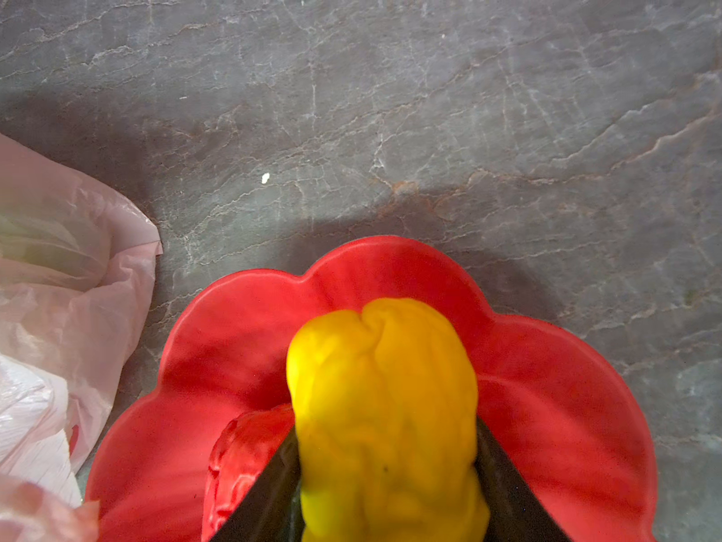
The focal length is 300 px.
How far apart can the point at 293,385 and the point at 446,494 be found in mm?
46

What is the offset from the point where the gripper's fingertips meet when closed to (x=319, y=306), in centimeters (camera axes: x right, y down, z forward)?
(-2.6, -3.1, 6.1)

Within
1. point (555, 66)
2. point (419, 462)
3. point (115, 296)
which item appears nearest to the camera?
point (419, 462)

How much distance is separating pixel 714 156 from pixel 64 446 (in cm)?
38.3

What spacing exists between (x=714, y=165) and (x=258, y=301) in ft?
0.826

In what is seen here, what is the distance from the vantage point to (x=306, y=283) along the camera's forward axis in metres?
0.145

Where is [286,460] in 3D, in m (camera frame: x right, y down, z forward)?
(-0.018, 0.044, 0.078)

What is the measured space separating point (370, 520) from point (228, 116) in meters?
0.246

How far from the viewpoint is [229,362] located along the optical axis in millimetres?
171

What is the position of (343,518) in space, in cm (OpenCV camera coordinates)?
(-0.4, 5.3, 7.1)

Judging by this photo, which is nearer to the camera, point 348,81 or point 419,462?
point 419,462

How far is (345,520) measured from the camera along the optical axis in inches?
2.80

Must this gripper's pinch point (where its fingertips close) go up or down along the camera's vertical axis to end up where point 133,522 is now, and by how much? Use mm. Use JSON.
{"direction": "down", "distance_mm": 67}

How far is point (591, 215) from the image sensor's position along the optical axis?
0.162 metres

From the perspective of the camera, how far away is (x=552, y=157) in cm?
17.1

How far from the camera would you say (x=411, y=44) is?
20.1cm

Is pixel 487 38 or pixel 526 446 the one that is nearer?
pixel 526 446

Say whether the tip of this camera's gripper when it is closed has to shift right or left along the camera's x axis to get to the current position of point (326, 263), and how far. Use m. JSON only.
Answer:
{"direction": "left", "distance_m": 0.022}

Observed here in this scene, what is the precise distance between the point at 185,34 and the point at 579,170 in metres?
0.304

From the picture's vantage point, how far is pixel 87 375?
0.187 meters

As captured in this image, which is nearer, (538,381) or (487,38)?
(538,381)

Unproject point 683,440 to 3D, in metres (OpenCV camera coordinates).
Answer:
(0.159, 0.078, 0.140)

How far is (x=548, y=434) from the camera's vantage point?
0.438 feet

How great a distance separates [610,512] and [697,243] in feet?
0.442

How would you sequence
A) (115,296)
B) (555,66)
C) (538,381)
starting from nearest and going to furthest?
1. (538,381)
2. (555,66)
3. (115,296)

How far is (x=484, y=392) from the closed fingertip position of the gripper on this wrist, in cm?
8.0

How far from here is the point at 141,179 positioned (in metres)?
0.240
